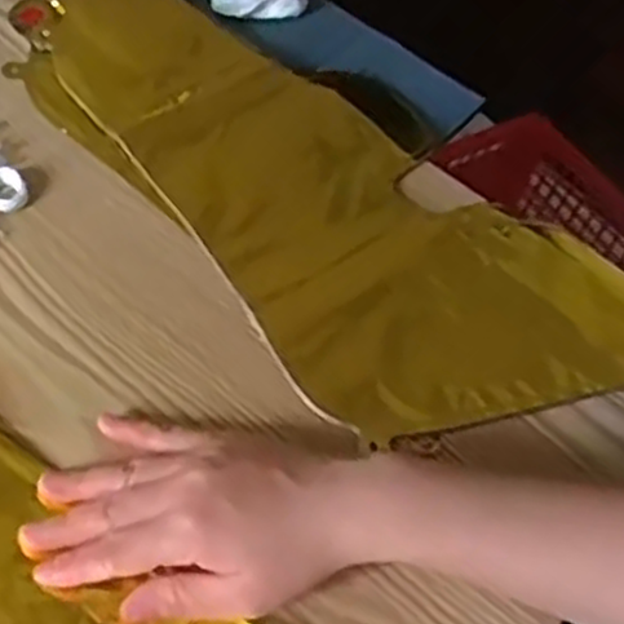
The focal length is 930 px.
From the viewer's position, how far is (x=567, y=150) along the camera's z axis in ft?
3.394

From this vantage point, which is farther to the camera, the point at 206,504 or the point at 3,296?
the point at 3,296

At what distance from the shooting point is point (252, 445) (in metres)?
0.437

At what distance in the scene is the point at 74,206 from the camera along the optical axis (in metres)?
0.534

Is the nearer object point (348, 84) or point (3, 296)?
point (3, 296)

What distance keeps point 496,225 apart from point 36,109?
295 millimetres

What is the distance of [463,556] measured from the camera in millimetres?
415

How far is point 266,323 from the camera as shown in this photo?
50.2cm

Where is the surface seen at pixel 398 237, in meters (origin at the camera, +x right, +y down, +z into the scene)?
(0.052, -0.046, 0.566)

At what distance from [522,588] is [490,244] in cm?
21.2

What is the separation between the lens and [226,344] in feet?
1.638

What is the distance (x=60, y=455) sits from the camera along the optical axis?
0.450 m

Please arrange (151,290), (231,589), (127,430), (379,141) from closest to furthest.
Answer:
(231,589)
(127,430)
(151,290)
(379,141)

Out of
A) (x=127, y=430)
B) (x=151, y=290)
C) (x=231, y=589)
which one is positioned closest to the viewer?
(x=231, y=589)

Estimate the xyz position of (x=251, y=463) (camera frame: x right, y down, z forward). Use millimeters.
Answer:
(-28, 67, 426)

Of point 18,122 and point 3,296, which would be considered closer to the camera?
point 3,296

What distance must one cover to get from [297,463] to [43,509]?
0.395ft

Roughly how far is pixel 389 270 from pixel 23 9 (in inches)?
12.34

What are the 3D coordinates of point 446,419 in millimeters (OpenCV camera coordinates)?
(69, 55, 503)

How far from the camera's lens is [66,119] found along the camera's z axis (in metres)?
0.565

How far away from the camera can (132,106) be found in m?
0.575

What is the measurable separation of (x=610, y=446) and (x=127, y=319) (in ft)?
0.851

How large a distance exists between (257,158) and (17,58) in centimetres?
17.8
